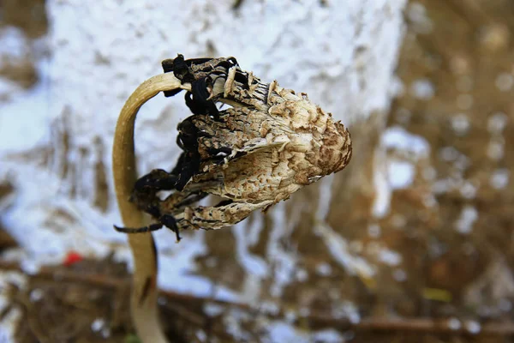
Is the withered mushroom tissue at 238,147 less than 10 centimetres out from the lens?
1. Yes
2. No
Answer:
2
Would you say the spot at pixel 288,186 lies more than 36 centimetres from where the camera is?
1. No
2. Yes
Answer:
1
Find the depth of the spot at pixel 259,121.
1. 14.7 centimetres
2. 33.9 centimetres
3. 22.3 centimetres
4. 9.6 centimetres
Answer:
3
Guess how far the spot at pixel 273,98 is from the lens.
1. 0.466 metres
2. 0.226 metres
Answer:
2
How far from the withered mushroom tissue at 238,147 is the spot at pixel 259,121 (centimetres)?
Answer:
1.1 centimetres
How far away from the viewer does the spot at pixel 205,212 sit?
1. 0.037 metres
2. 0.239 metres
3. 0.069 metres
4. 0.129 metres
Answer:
2
